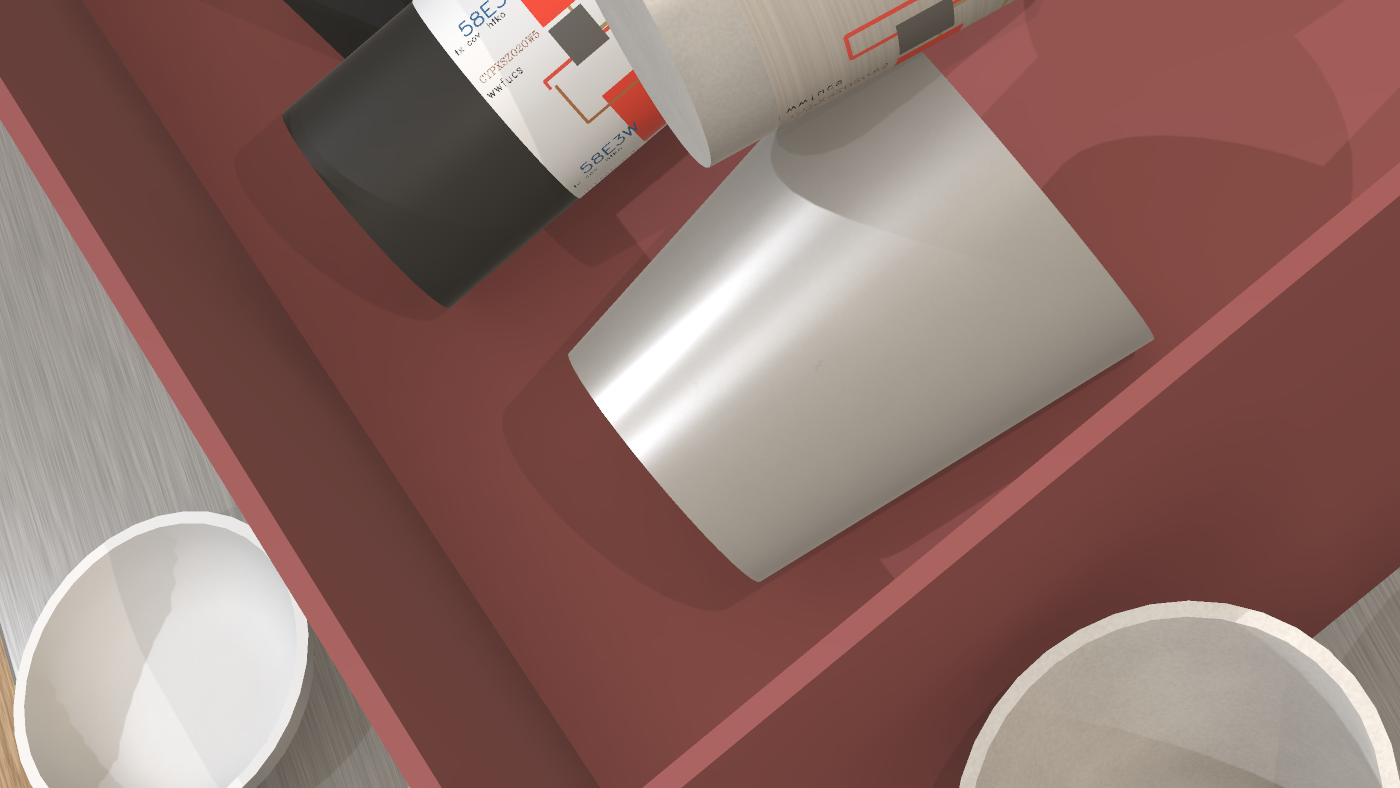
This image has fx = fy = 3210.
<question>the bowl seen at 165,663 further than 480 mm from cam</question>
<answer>yes</answer>
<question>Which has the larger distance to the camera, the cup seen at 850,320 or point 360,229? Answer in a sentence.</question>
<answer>Of the two, the cup seen at 850,320 and point 360,229, the farther is point 360,229.</answer>
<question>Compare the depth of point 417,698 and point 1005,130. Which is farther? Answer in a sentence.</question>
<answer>Seen from the camera, of point 417,698 and point 1005,130 the further one is point 1005,130.</answer>
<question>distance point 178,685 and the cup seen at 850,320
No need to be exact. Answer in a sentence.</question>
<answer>The direct distance between point 178,685 and the cup seen at 850,320 works out to 215 mm.</answer>
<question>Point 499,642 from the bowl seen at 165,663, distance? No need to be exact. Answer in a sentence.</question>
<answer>The distance from point 499,642 to the bowl seen at 165,663 is 92 mm.</answer>
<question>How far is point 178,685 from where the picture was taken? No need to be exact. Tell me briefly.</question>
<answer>The camera sees point 178,685 at a depth of 757 mm.</answer>
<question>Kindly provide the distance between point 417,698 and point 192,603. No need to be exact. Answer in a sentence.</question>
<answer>The actual distance between point 417,698 and point 192,603 is close to 165 mm.</answer>
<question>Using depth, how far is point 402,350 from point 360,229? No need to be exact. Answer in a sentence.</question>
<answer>Measured point to point, point 402,350 and point 360,229 are 38 mm apart.</answer>
